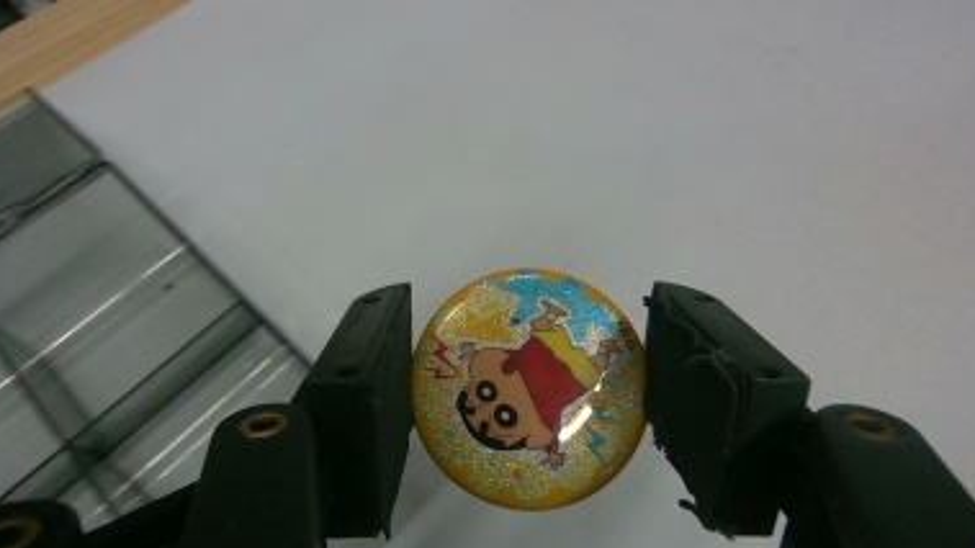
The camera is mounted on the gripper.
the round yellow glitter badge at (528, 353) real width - 3.7cm
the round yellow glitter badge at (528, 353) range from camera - 9.1cm
